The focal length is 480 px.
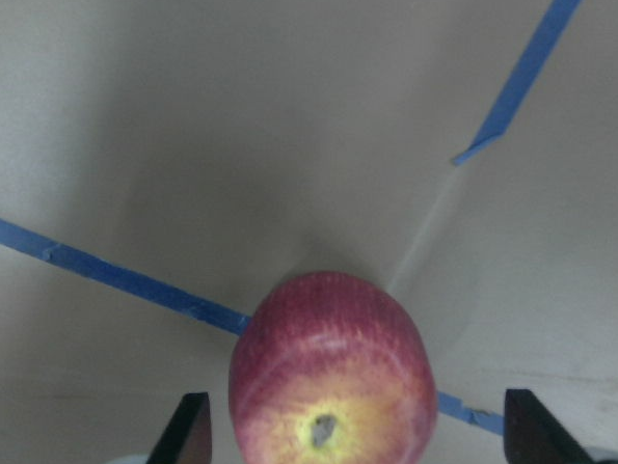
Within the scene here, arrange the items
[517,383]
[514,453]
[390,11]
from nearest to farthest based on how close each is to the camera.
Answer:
1. [514,453]
2. [390,11]
3. [517,383]

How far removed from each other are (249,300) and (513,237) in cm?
11.4

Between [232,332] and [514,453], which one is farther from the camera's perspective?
[232,332]

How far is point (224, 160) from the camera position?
186 millimetres

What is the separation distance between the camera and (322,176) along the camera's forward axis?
7.46 inches

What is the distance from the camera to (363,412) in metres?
0.147

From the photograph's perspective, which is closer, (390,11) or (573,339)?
(390,11)

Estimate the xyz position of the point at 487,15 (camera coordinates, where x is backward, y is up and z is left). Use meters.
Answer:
(-0.175, 0.080, -0.066)

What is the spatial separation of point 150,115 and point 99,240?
0.054 metres

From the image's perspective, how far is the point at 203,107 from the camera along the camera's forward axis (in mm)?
180

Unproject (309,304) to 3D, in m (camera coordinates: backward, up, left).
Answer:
(-0.163, -0.025, 0.000)

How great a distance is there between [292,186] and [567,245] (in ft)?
0.392

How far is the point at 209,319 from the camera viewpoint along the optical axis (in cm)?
20.4

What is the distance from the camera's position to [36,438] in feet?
0.710

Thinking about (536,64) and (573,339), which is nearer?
(536,64)

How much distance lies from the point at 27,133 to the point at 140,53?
52 millimetres

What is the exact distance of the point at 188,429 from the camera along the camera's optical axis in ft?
0.411

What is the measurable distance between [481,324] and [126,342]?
153 millimetres

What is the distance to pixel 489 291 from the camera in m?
0.207

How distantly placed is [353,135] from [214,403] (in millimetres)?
132

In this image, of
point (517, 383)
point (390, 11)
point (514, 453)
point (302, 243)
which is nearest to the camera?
point (514, 453)

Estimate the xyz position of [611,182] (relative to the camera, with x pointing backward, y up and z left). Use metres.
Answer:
(-0.196, 0.021, -0.124)

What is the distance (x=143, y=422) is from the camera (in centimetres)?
21.7
